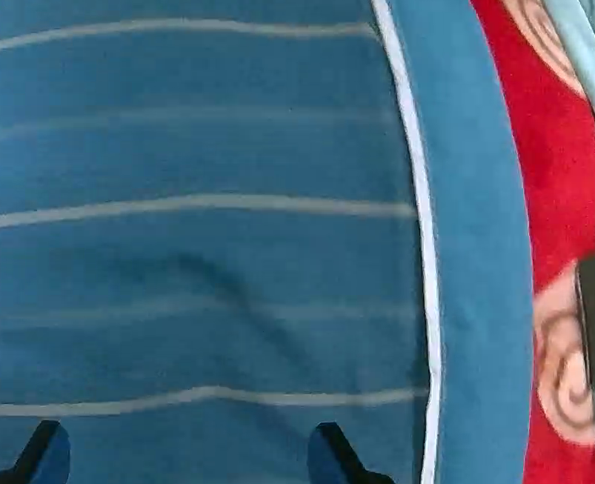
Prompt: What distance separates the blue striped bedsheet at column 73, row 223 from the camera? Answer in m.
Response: about 0.149 m

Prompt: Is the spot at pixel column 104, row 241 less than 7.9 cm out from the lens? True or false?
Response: false

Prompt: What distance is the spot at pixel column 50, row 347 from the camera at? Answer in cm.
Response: about 14.3 cm

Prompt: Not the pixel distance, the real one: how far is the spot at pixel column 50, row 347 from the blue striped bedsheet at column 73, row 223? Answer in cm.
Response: about 4.6 cm

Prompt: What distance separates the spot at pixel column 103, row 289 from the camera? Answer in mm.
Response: about 151 mm

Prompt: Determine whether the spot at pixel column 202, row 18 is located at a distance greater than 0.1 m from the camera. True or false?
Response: true

